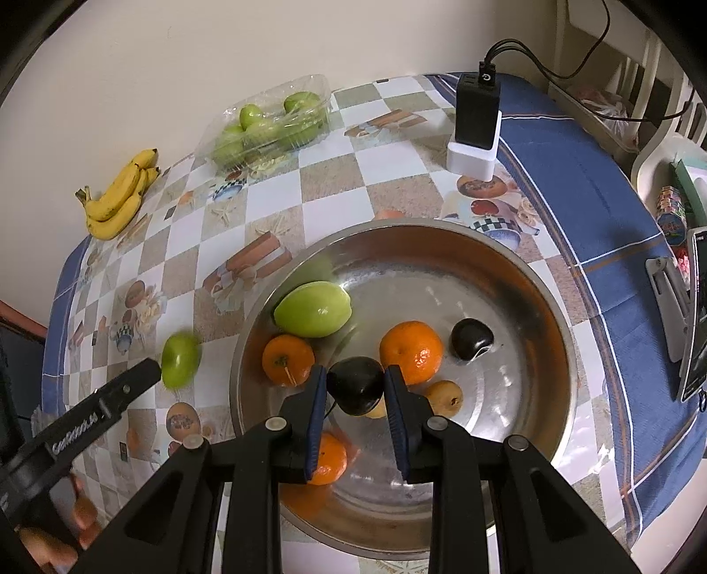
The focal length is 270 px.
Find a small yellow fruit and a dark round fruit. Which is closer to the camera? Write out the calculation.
Small yellow fruit: at (446, 398), depth ≈ 14.7 cm
Dark round fruit: at (356, 389), depth ≈ 11.3 cm
Compare the depths: 11.3 < 14.7
Closer: dark round fruit
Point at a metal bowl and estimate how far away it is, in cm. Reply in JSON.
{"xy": [553, 309], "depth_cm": 14.1}
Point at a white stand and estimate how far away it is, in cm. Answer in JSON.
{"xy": [471, 160], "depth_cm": 20.9}
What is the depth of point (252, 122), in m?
0.311
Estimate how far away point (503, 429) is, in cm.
15.0
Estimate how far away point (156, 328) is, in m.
0.251
